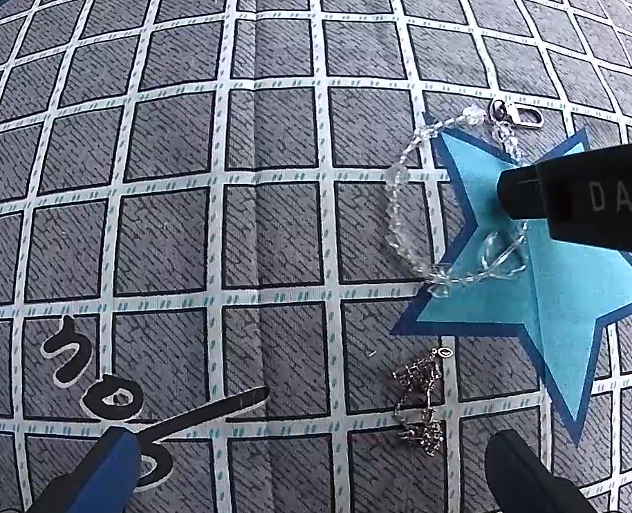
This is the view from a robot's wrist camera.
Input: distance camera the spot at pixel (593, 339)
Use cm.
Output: It's roughly 15 centimetres from the lens.
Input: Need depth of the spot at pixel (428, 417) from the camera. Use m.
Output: That's 0.13 metres.
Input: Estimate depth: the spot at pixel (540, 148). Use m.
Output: The depth is 0.17 metres.
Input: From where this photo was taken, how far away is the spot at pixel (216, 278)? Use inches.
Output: Somewhere near 6 inches.
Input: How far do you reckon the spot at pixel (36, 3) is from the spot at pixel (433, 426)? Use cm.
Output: Around 30 centimetres.
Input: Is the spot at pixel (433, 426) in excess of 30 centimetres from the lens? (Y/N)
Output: N
